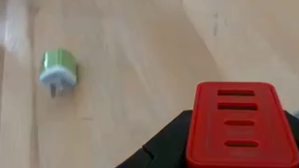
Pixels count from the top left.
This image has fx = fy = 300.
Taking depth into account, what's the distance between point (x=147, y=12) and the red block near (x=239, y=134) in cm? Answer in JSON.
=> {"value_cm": 28.3}
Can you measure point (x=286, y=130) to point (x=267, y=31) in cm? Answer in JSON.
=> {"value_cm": 19.7}
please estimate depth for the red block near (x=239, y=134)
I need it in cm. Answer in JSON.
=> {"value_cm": 7.5}
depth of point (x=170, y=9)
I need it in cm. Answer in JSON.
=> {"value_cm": 32.4}
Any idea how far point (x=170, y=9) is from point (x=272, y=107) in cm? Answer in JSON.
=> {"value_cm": 25.5}
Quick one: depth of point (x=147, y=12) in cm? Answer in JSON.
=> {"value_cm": 34.1}
